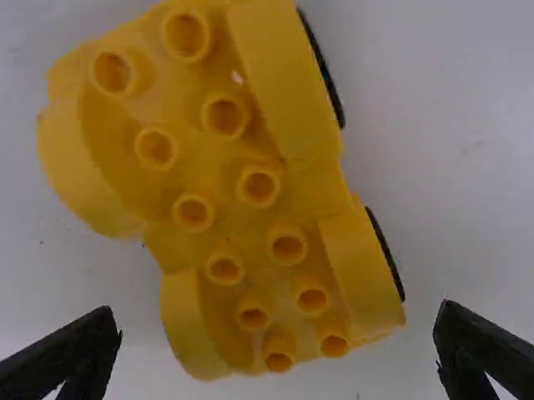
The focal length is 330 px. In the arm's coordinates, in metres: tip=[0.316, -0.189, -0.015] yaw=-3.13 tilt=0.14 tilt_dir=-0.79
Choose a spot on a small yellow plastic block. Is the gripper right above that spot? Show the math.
Small yellow plastic block: at (188, 137)
Going straight down, the gripper lands at: (275, 321)
Error right in the picture: about -0.016 m
Error up in the picture: about 0.055 m
Picture right, in the arm's axes = (cos(yaw), sin(yaw)) = (cos(-3.13), sin(-3.13)) = (-1.000, -0.012)
Picture up, in the arm's axes = (-sin(yaw), cos(yaw)) = (0.012, -1.000)
Move = error right * picture right + error up * picture up = -0.016 * (-1.000, -0.012) + 0.055 * (0.012, -1.000) = (0.017, -0.055) m
Target = tip + move = (0.316, -0.189) + (0.017, -0.055) = (0.333, -0.244) m
Length of the move = sqrt(0.017^2 + (-0.055)^2) = 0.058 m
Lined up (within 0.02 m)? 0.058 >= 0.02, so no
